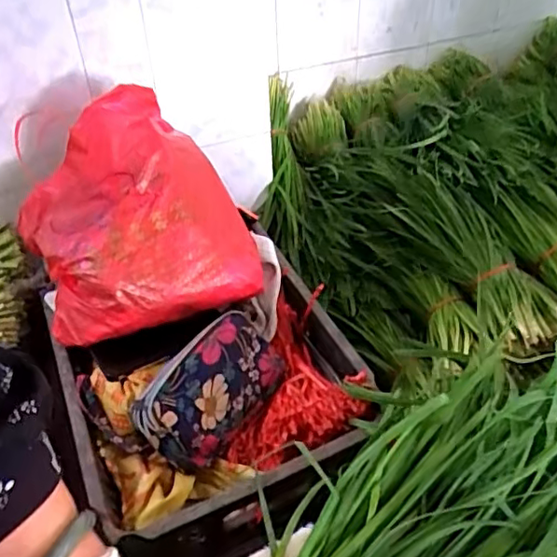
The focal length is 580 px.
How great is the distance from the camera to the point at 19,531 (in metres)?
0.331

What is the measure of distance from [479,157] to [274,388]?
615 millimetres

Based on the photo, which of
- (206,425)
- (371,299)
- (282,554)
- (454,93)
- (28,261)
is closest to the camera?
(282,554)

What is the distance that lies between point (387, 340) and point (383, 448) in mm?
529

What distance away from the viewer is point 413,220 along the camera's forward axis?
102.0 centimetres

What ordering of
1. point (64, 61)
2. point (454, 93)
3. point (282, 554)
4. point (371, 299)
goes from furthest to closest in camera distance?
1. point (454, 93)
2. point (371, 299)
3. point (64, 61)
4. point (282, 554)

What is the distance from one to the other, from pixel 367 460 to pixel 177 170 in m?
0.422

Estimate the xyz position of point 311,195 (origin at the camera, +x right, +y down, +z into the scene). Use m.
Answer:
(0.066, -0.167, 1.171)

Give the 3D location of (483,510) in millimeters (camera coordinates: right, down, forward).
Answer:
(161, 183, 458)

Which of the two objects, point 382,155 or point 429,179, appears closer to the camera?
point 429,179

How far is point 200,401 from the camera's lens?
671 millimetres

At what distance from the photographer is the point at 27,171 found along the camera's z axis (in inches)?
33.51

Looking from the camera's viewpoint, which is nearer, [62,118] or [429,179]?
[62,118]

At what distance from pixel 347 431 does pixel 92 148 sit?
1.586ft

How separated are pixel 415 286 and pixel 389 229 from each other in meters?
0.119

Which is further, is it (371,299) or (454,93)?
(454,93)

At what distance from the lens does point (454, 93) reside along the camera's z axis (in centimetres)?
134.9

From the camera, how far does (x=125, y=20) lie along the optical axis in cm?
83.4

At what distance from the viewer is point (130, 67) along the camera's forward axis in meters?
0.880

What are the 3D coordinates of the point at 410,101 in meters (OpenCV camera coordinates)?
(0.313, -0.422, 1.386)

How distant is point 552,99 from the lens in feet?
4.384

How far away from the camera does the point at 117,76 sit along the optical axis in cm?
88.0

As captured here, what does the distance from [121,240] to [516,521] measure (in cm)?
49.8
